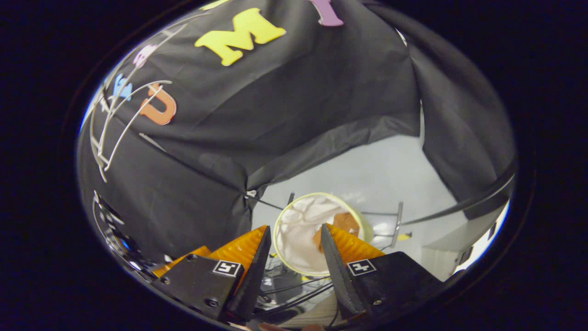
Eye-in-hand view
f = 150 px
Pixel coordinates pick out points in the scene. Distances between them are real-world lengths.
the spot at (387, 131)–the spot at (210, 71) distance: 113cm.
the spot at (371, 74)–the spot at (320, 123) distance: 52cm.
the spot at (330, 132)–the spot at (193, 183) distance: 102cm.
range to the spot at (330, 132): 101cm.
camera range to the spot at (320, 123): 93cm.
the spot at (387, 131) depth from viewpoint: 84cm.
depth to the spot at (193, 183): 77cm.
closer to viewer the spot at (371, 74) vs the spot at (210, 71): The spot at (210, 71).
